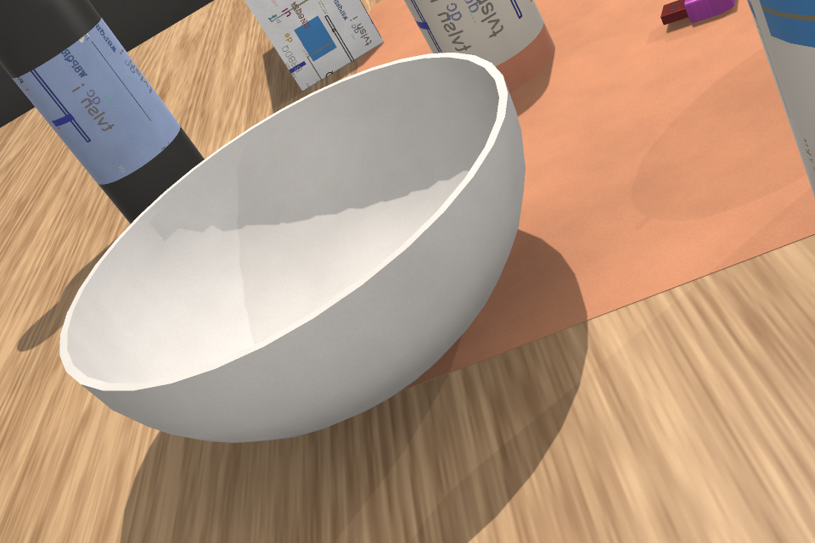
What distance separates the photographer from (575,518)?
0.239 m

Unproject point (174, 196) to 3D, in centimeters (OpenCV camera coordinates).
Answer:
(-9.7, -3.1, 38.9)

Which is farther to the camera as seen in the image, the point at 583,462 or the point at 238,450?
the point at 238,450

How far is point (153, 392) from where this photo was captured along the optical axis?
26.2 centimetres

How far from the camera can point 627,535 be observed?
0.745ft

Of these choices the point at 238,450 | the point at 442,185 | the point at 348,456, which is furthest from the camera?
the point at 442,185

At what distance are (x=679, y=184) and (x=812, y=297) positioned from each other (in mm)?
83

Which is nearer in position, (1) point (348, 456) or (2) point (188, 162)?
(1) point (348, 456)

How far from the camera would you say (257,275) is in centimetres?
39.5

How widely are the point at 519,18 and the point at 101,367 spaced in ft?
0.843

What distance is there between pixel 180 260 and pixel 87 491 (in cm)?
9.9

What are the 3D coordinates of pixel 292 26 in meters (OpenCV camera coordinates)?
(-0.075, -0.160, 0.611)

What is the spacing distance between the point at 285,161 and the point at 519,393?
168 millimetres

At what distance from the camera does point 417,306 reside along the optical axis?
0.259m

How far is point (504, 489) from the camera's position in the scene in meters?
0.259

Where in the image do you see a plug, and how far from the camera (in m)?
(694, 9), 0.415 m

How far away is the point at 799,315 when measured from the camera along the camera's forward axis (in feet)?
0.835

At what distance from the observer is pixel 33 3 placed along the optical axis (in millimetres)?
490
